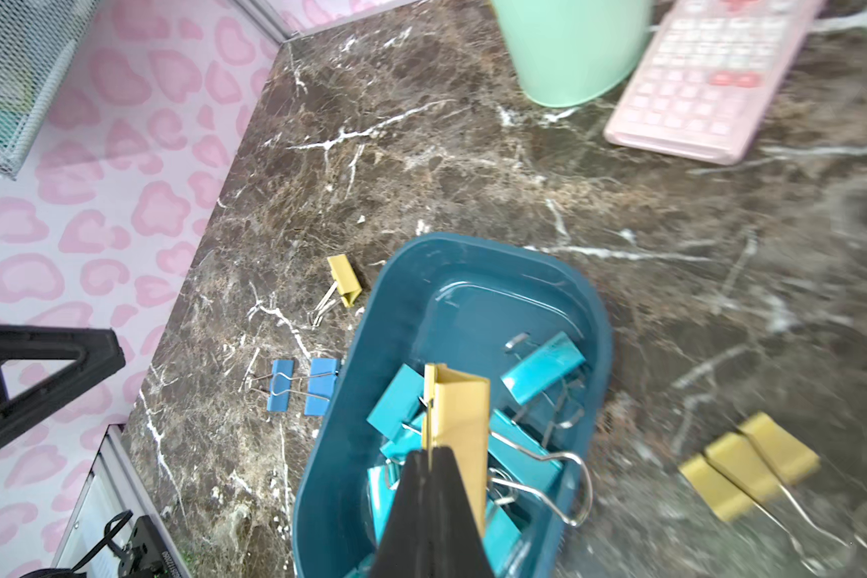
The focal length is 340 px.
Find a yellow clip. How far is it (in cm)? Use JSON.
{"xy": [348, 285], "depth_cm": 34.3}
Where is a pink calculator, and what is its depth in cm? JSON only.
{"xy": [730, 35], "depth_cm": 22.1}
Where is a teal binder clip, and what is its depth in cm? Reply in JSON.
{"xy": [556, 358], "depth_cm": 21.7}
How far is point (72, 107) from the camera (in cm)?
47.7
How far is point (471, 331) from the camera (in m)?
0.28
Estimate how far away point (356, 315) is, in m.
0.35
